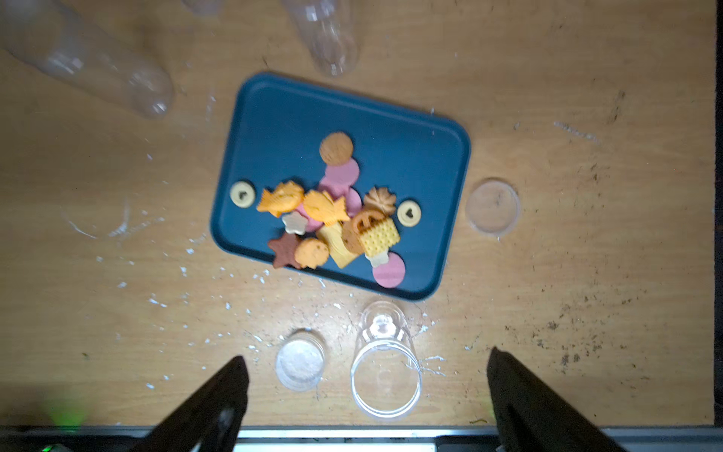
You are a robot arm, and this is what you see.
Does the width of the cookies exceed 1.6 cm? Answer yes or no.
Yes
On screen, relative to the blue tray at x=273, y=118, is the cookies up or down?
Down
